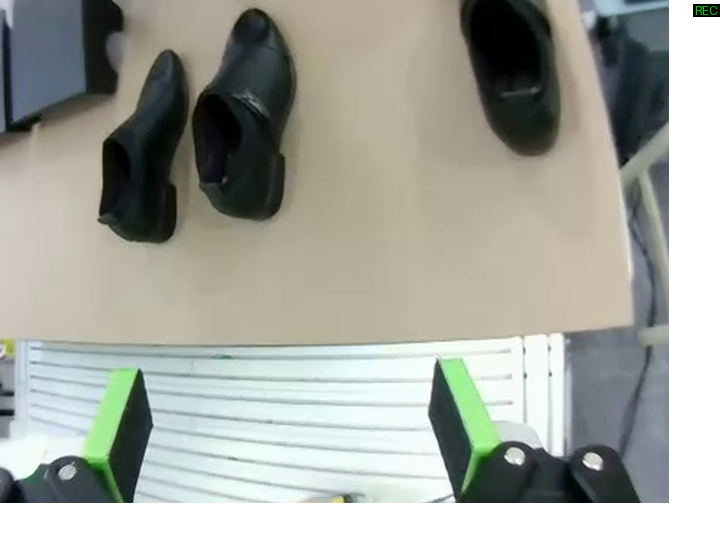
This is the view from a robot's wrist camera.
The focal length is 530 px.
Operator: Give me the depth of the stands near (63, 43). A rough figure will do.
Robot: about 713 mm
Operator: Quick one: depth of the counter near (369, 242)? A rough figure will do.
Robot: about 545 mm
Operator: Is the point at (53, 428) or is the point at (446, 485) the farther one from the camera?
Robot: the point at (53, 428)
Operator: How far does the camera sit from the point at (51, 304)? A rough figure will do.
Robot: about 758 mm
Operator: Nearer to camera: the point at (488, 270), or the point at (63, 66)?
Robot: the point at (488, 270)
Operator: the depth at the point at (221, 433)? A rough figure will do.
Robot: about 749 mm
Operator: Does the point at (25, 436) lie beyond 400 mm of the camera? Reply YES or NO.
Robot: YES
